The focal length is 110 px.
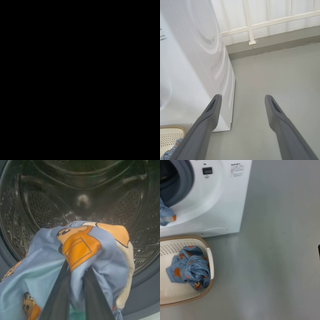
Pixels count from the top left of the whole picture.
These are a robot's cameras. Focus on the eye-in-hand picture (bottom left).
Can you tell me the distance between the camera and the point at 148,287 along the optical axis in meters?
0.19

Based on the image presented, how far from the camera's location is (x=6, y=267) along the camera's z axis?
204 millimetres

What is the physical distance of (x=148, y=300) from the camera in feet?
0.59

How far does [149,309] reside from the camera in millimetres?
175

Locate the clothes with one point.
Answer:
[80, 246]

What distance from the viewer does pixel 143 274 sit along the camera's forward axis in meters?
0.21
